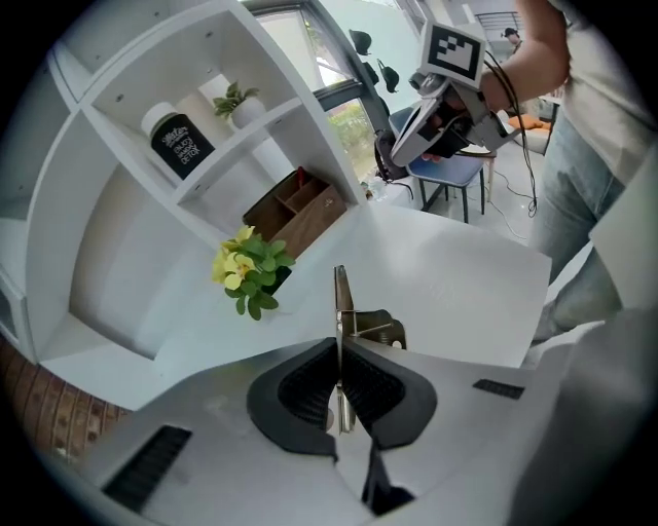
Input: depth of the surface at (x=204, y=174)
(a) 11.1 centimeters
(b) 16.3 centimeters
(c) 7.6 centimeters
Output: (b) 16.3 centimeters
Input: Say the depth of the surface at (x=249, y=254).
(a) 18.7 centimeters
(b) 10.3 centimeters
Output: (a) 18.7 centimeters
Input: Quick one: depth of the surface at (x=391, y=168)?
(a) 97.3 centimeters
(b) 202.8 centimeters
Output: (a) 97.3 centimeters
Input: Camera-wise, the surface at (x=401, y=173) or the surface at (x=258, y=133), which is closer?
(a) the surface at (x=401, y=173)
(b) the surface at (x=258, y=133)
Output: (b) the surface at (x=258, y=133)
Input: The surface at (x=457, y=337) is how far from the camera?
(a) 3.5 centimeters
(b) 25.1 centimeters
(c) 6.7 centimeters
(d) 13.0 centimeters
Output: (d) 13.0 centimeters
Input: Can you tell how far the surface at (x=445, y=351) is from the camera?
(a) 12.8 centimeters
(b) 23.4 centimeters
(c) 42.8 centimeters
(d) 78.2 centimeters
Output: (a) 12.8 centimeters
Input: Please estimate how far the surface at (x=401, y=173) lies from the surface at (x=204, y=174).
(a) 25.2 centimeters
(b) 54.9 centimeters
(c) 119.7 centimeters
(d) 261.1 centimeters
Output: (c) 119.7 centimeters
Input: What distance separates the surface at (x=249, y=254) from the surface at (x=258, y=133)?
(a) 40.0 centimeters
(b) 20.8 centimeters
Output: (b) 20.8 centimeters
